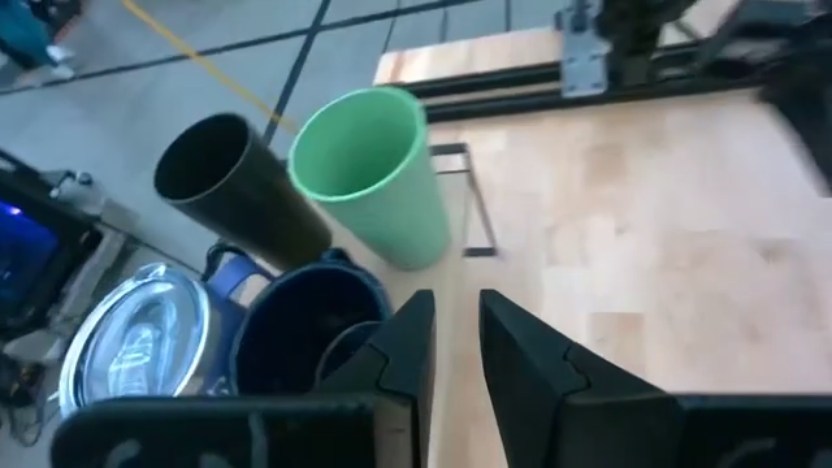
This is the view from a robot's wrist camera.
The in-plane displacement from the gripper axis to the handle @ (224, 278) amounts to 5.4 inches left and 2.4 inches down.
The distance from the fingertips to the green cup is 8.0 inches.
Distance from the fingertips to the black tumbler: 8.1 inches.
